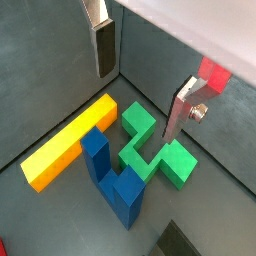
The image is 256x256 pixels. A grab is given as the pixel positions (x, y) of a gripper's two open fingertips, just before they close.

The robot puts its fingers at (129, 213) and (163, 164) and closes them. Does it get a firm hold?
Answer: No

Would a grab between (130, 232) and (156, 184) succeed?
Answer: No

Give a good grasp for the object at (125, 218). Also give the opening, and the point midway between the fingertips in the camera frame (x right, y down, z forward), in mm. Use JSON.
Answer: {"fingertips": [[102, 205], [132, 164]], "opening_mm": 62, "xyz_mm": [-9, 59, 225]}

